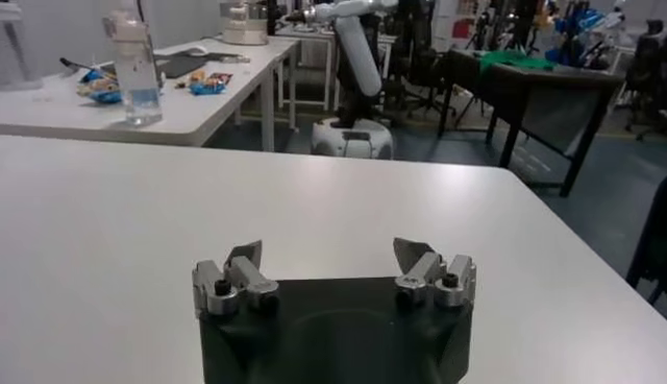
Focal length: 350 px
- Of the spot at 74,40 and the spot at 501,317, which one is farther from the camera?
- the spot at 74,40
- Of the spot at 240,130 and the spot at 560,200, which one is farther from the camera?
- the spot at 240,130
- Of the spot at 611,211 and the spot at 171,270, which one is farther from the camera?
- the spot at 611,211
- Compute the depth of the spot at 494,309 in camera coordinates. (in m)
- 0.32 m
